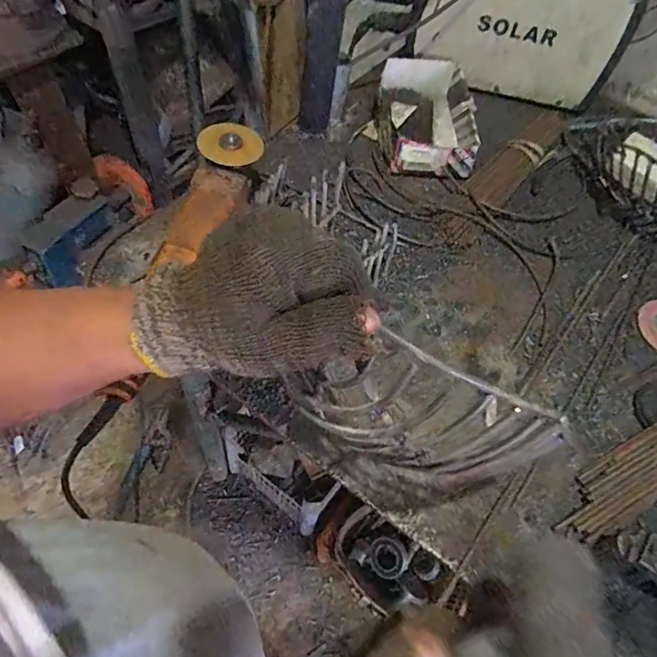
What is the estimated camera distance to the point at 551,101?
33.51 inches

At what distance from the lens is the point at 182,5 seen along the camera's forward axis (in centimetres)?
122.9

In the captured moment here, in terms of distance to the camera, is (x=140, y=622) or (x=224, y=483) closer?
(x=140, y=622)

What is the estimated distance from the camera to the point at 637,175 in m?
0.66

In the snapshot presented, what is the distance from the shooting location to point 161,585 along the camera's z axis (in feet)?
1.04

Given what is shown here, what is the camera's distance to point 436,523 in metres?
0.47

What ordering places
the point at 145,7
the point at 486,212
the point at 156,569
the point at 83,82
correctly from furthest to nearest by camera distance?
the point at 83,82
the point at 145,7
the point at 486,212
the point at 156,569

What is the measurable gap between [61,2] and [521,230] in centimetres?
113.4

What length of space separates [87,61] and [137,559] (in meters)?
1.34

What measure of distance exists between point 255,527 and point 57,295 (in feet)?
3.64

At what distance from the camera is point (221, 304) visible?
0.796 ft

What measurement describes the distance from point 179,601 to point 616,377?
538 mm

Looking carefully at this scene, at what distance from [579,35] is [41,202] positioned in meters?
1.26

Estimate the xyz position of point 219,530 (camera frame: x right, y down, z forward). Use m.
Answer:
(-0.290, 0.539, 1.271)

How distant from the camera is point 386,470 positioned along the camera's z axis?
1.637 feet

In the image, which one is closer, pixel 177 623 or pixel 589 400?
pixel 177 623

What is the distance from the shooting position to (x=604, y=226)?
0.72m

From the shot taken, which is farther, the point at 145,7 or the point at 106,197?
the point at 106,197

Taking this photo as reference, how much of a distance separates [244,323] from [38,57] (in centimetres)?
116.3

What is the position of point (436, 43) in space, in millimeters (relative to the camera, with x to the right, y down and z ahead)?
(185, -488, 816)

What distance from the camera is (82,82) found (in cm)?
129.3

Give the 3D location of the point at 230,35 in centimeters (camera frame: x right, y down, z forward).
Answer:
(-27.0, -80.4, 131.1)

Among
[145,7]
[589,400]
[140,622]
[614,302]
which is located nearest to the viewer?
[140,622]
